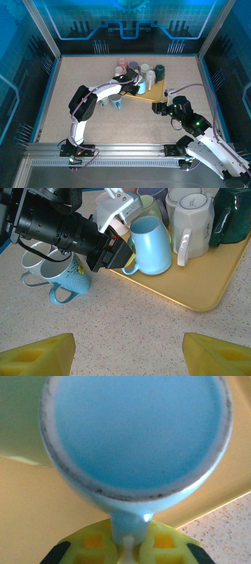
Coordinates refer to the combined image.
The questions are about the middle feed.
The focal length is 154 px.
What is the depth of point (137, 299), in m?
0.336
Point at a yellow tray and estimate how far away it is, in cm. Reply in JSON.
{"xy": [196, 285], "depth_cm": 30.8}
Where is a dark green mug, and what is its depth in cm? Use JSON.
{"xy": [231, 215], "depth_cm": 28.5}
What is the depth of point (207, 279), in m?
0.307
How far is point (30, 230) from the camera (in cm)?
18.9
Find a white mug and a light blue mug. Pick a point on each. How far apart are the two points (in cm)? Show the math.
White mug: pixel (192, 223), depth ≈ 27.6 cm
Light blue mug: pixel (151, 246), depth ≈ 28.3 cm
Gap in the image plane ≈ 8.5 cm
Depth gap = 28.3 − 27.6 = 0.7 cm
Total distance = √(gap in the image plane² + depth gap²) = √(8.5² + 0.7²) = 8.5 cm
